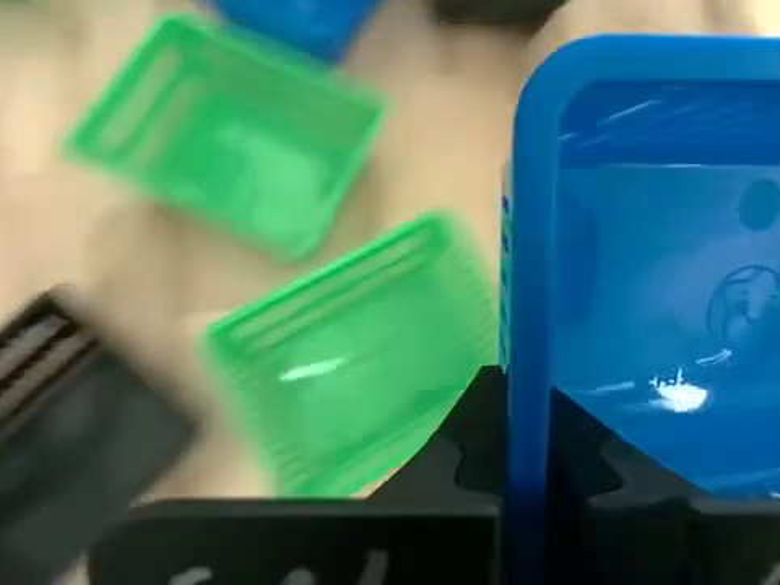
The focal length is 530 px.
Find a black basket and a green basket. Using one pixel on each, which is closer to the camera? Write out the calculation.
Black basket: pixel (67, 436), depth ~ 30.5 cm
Green basket: pixel (226, 122), depth ~ 37.0 cm
Comparison: 30.5 < 37.0
Closer to the camera: black basket
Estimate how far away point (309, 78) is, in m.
0.334
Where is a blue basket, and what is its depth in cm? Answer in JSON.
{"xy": [746, 238], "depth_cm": 16.1}
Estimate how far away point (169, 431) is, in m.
0.313
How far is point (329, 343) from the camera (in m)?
0.338
